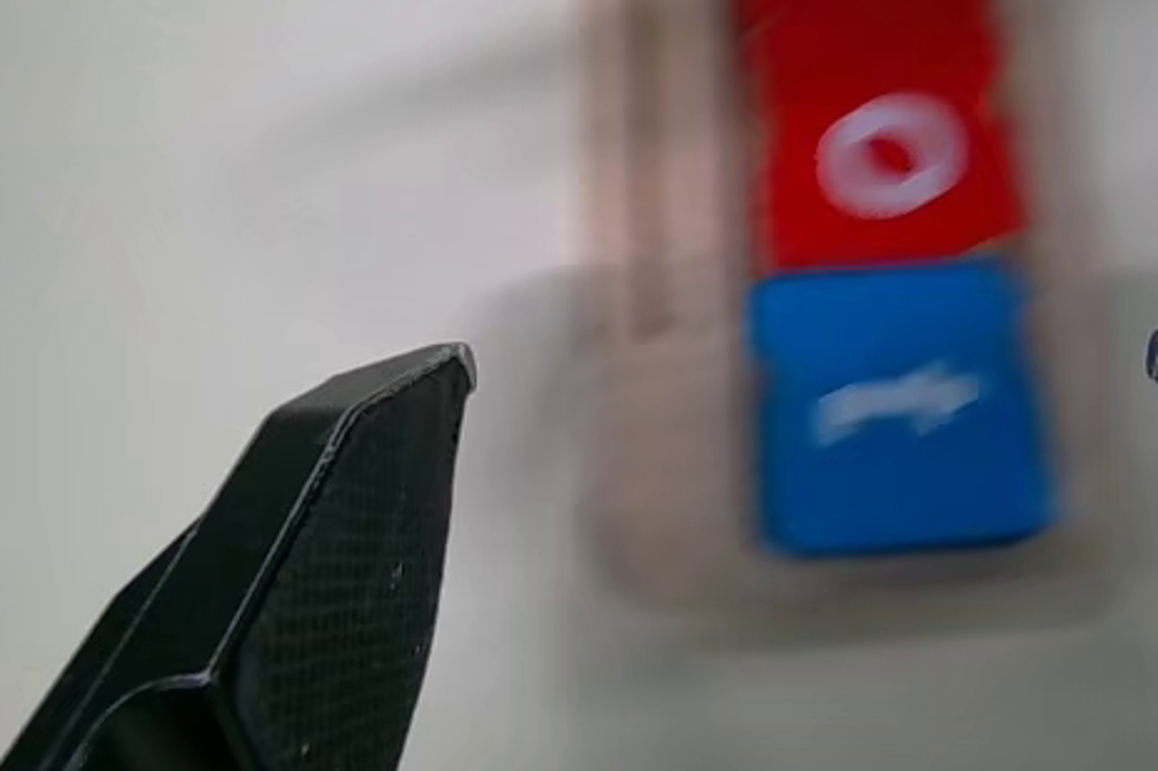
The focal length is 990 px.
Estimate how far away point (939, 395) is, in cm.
10.7
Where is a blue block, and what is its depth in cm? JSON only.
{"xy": [902, 435], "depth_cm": 10.6}
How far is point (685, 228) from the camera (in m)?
0.134
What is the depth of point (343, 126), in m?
0.142
